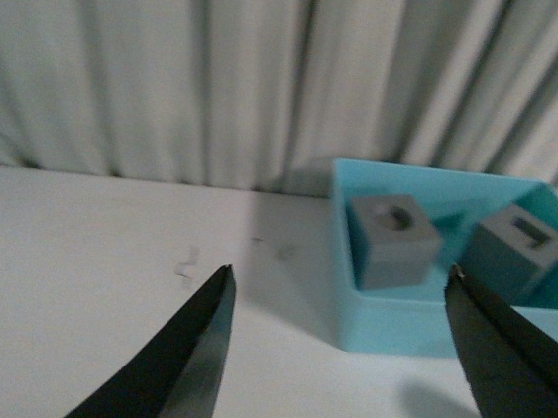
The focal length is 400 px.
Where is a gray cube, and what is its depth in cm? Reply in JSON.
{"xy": [396, 244], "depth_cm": 44.7}
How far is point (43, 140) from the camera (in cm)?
56.6
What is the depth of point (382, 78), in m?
0.499
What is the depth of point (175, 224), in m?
0.553
